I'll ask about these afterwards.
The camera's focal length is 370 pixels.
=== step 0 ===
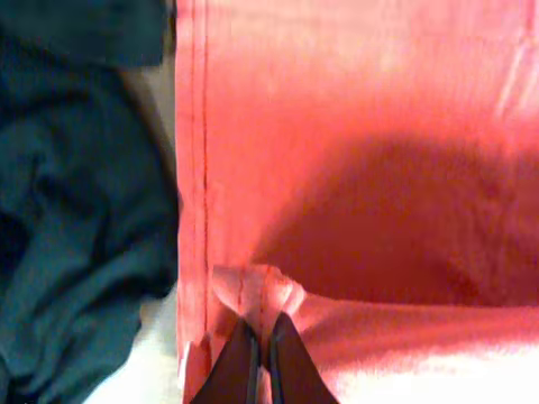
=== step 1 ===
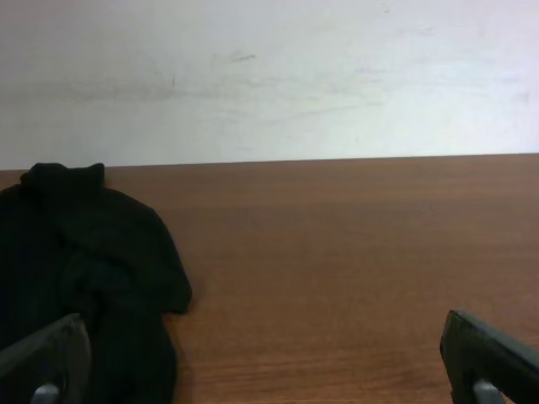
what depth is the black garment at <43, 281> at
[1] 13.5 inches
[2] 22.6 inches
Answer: 1
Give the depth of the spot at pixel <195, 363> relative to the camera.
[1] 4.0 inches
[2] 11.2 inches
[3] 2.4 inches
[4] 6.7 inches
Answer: 2
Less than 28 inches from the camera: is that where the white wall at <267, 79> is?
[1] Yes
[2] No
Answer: 1
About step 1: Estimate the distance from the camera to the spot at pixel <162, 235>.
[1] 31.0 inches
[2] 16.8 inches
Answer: 2
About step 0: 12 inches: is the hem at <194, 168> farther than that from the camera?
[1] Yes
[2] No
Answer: 2
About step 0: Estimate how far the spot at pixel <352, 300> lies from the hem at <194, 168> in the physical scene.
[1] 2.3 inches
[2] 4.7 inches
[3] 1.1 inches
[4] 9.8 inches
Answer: 2
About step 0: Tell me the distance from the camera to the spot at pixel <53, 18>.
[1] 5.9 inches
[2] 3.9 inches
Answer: 1
